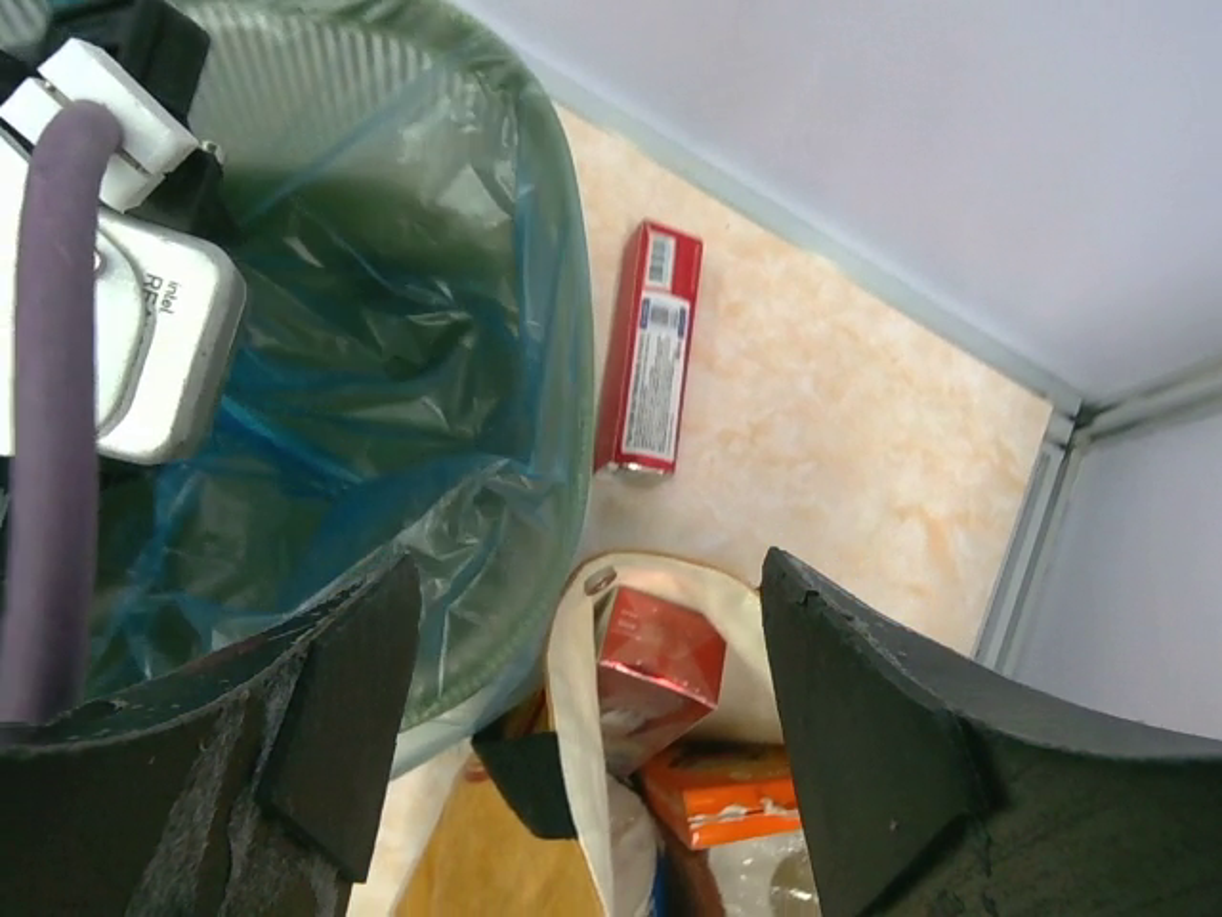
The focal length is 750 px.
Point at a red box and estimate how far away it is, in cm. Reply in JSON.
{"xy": [659, 276], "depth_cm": 53.0}
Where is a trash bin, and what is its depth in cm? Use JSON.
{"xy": [409, 161], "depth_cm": 26.3}
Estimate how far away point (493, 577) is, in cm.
21.5
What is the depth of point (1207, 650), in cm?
47.0
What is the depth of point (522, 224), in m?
0.241
